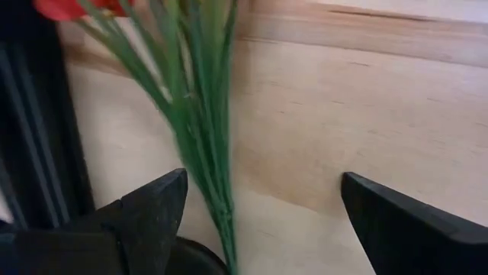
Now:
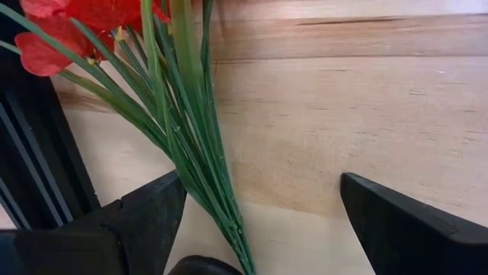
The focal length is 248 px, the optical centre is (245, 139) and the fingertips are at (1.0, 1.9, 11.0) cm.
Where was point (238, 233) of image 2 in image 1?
[227, 218]
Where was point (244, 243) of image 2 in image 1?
[231, 229]
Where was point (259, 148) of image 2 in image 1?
[266, 133]
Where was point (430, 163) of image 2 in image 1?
[433, 171]
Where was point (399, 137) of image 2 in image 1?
[408, 142]
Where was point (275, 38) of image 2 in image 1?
[304, 21]
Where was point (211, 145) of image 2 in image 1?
[217, 122]
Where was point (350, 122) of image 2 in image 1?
[362, 120]
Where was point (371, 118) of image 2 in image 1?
[385, 118]
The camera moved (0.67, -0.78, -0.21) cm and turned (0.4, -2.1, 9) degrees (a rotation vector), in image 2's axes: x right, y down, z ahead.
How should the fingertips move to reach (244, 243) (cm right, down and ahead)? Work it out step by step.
Match in image 1: (231, 229)
Lens distortion: small
Corrected for the turn = (231, 229) rotated by (-0.4, 2.1, -9) degrees = (254, 231)
Parallax in y = 231 - 243 = -12 px
Pixels from centre = 231 - 139 = 92 px
Depth = (focal length * move down - pixels from centre * move ahead) / parallax = (248 * (-0.78) - 92 * (-0.21)) / (-12) = (-193.44 - (-19.32)) / (-12) = -174.12 / (-12) = 14.5 cm
Right of the camera = (x - centre x) * depth / focal length = (244 - 245) * 14.5 / 248 = -0.1 cm
Down from the camera = (y - centre y) * depth / focal length = (243 - 139) * 14.5 / 248 = 6.1 cm
From the fingertips = (right, down, depth) - fingertips = (-0.1, 6.1, 14.5) - (1.0, 1.9, 11.0) = (-1.1, 4.2, 3.5) cm
Would the fingertips close on that exact spot? no
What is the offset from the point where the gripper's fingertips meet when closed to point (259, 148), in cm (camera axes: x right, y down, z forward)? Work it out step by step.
Match in image 1: (266, 133)
Lens distortion: small
Corrected for the turn = (266, 133) rotated by (-0.4, 2.1, -9) degrees = (274, 131)
Parallax in y = 131 - 148 = -17 px
Pixels from centre = 131 - 139 = -8 px
Depth = (focal length * move down - pixels from centre * move ahead) / parallax = (248 * (-0.78) - (-8) * (-0.21)) / (-17) = (-193.44 - 1.68) / (-17) = -195.12 / (-17) = 11.5 cm
Right of the camera = (x - centre x) * depth / focal length = (259 - 245) * 11.5 / 248 = 0.6 cm
Down from the camera = (y - centre y) * depth / focal length = (148 - 139) * 11.5 / 248 = 0.4 cm
From the fingertips = (right, down, depth) - fingertips = (0.6, 0.4, 11.5) - (1.0, 1.9, 11.0) = (-0.4, -1.5, 0.5) cm
Would the fingertips close on that exact spot? maybe
